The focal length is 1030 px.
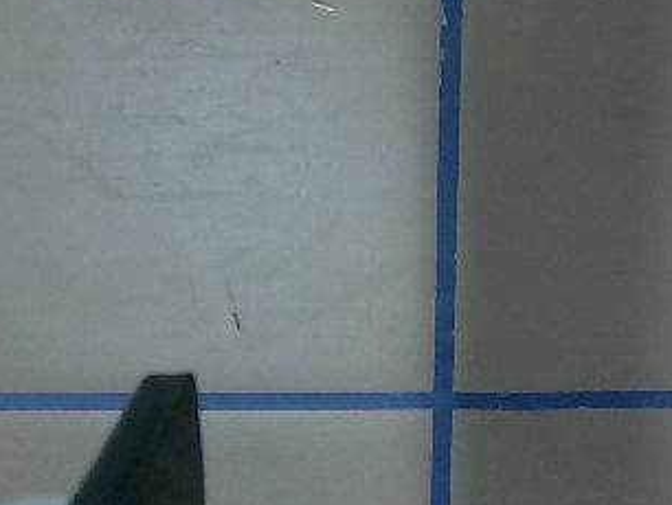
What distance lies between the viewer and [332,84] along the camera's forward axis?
471mm

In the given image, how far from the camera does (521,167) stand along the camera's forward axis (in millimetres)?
480

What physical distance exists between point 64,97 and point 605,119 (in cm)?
25.1

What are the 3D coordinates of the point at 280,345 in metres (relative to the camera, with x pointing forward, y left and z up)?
(0.526, 0.027, -0.046)

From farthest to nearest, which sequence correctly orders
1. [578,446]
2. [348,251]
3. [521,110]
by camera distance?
1. [578,446]
2. [348,251]
3. [521,110]

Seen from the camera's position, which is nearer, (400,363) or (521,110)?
(521,110)

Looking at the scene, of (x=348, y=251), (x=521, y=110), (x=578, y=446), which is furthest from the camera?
(x=578, y=446)

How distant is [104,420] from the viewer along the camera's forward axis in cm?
55.0

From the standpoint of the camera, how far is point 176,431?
5.26 inches

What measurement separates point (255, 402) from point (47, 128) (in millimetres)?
171

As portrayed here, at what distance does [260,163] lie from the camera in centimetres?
48.9

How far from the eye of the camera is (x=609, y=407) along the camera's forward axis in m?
0.53

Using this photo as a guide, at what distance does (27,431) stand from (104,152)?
6.24 inches

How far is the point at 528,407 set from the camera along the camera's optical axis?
529mm

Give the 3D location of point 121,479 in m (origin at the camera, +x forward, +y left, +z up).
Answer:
(0.118, 0.023, -0.025)

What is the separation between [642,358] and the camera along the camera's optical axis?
1.688 ft

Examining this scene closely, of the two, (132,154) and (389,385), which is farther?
(389,385)

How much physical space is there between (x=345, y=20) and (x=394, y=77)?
34mm

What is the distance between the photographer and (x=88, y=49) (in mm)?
473

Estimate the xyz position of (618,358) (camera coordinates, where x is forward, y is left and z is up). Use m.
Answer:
(0.515, -0.142, -0.054)

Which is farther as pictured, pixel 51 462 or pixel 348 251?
pixel 51 462

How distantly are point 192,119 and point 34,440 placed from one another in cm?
19.4

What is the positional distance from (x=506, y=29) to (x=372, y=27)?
61 mm
